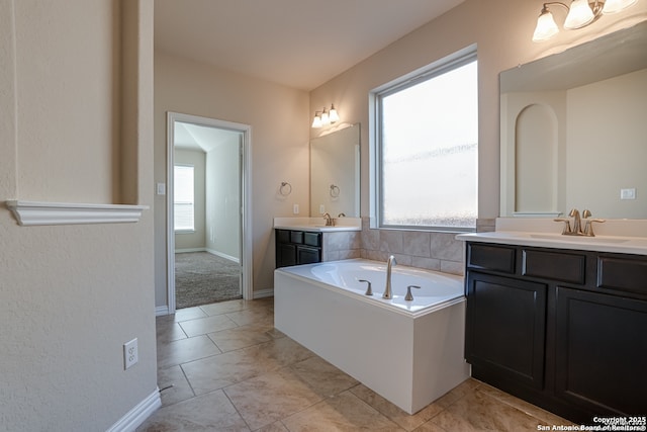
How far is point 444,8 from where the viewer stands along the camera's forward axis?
2.35 m

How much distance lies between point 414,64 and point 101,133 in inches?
95.6

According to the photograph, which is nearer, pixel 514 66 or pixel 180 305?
pixel 514 66

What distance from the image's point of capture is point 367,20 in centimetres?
252

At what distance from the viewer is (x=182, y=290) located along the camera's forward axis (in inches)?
151

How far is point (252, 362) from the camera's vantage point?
2023mm

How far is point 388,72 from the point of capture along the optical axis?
9.51ft

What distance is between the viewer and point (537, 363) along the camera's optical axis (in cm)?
151

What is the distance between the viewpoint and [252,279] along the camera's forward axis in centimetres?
352

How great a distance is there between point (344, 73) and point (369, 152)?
1.02m

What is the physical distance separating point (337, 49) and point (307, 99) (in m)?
1.07

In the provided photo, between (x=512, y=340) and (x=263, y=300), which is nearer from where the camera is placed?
(x=512, y=340)

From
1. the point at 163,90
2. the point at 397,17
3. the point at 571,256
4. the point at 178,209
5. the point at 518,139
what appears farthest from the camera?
the point at 178,209

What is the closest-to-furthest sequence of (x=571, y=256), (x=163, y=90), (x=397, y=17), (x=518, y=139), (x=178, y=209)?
(x=571, y=256) → (x=518, y=139) → (x=397, y=17) → (x=163, y=90) → (x=178, y=209)

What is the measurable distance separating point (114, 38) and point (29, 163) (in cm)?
75

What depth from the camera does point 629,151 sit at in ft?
5.24

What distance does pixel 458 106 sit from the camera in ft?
8.09

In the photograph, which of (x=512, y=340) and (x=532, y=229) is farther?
(x=532, y=229)

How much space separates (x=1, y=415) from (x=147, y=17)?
1.66 metres

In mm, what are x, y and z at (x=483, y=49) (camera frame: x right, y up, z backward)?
(1161, 1209, -2178)

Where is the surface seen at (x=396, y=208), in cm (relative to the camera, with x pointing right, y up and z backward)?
(73, 7, -301)

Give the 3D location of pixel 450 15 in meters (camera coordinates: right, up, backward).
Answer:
(1.00, 1.58, -2.37)

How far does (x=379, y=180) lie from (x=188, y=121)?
2.09m
